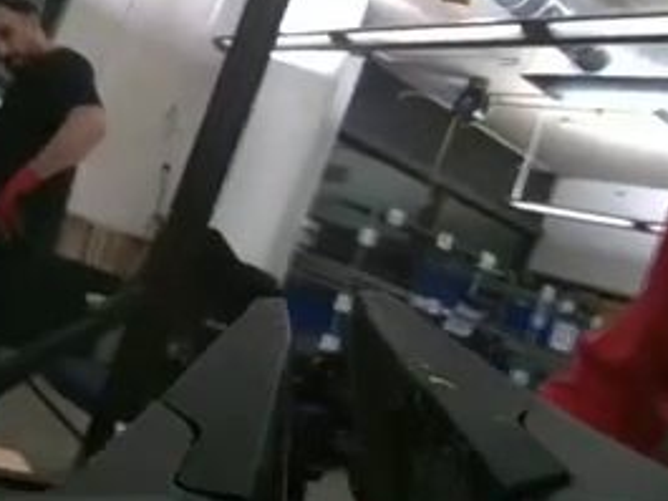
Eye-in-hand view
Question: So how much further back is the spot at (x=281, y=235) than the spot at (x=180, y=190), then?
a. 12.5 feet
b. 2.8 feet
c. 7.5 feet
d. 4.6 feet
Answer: a. 12.5 feet

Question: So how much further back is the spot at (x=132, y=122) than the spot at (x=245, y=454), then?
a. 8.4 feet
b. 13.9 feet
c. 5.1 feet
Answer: b. 13.9 feet

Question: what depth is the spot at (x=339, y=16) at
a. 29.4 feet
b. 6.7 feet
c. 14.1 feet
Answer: c. 14.1 feet

